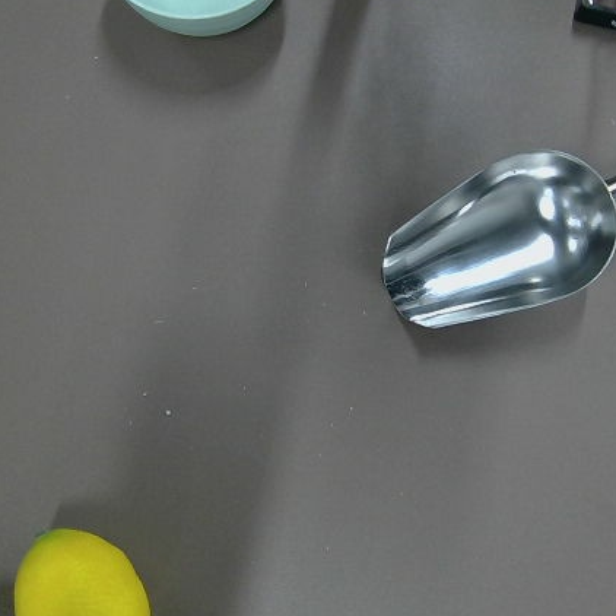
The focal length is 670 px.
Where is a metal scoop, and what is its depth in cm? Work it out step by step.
Pixel: (520, 238)
Edge pixels: (553, 152), (586, 285)
Apparent size = √((586 − 553)² + (285 − 152)²) = 137 px
Physical size ≈ 8.8 cm
Depth = focal length × physical size ÷ apparent size = 670 × 8.8 ÷ 137 = 43.0 cm
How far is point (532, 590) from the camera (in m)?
0.411
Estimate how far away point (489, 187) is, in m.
0.437
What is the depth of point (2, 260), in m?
0.459
